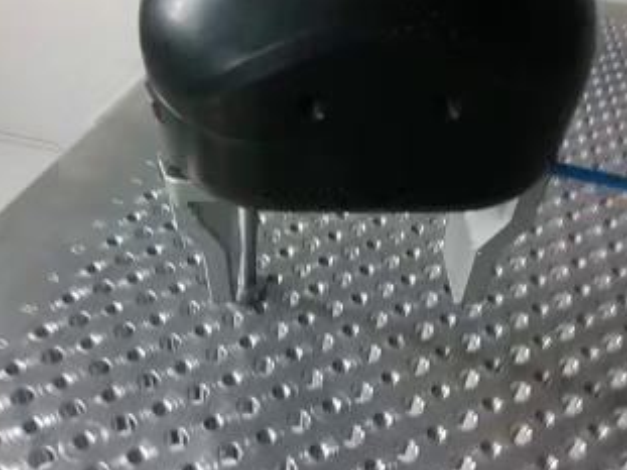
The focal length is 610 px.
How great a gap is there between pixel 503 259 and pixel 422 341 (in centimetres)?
7.5

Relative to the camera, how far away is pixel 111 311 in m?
0.26

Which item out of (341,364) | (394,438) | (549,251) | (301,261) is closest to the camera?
(394,438)

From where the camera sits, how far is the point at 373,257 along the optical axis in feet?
0.99

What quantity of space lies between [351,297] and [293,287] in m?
0.03

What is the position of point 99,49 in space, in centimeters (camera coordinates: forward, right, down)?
(138.1, -48.0, -41.7)

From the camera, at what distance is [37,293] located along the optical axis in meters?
0.26

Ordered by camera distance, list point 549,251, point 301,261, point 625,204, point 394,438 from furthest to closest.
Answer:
1. point 625,204
2. point 549,251
3. point 301,261
4. point 394,438

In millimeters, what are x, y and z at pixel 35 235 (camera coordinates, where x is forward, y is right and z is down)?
(293, -134, 0)

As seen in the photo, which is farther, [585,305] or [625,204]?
[625,204]

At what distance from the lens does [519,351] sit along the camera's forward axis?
265 mm

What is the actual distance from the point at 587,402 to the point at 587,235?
0.11 m

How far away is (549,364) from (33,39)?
4.766 ft

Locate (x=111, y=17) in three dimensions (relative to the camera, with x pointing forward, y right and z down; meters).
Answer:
(1.326, -0.434, -0.469)

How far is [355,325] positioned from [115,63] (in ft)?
4.24

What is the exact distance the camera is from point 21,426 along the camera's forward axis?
0.21m

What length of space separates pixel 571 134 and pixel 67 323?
33.5cm

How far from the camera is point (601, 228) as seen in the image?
1.104 feet

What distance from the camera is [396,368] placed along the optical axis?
0.821 feet

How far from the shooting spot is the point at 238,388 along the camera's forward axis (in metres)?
0.23

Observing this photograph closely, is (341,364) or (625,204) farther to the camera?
(625,204)

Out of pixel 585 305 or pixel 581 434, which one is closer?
pixel 581 434

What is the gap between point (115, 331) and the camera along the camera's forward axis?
25.3 centimetres
